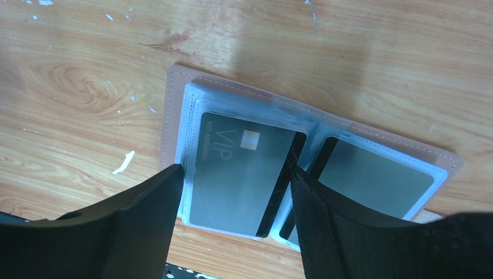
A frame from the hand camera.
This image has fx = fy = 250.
[request] Test: the grey credit card marked VIP seen at (243, 146) width greater than 20 millimetres?
[A] Yes [B] No
[reply] A
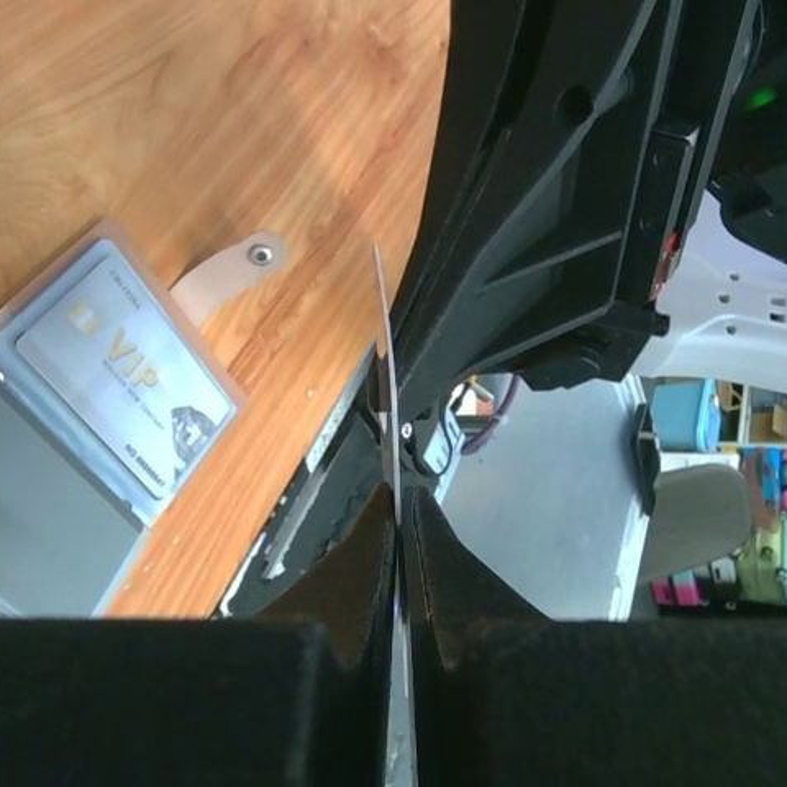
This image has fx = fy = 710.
[request] Test: the pale credit card seen at (102, 345) width greater than 100 millimetres?
[A] Yes [B] No
[reply] B
